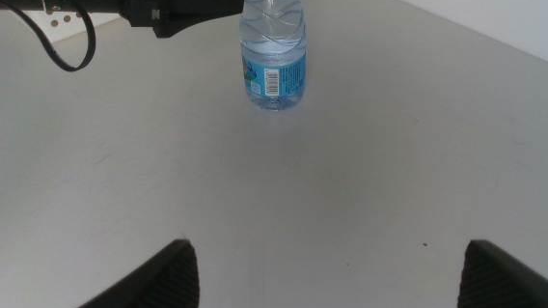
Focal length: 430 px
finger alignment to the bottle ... Left: 3.9cm / up: 3.6cm.
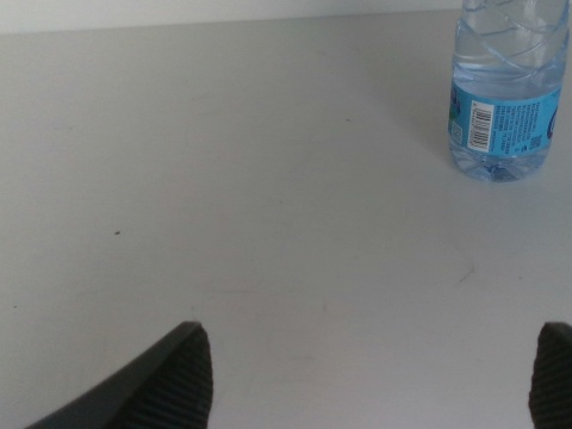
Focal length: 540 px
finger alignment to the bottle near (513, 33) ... Right: 8.5cm / up: 6.4cm.
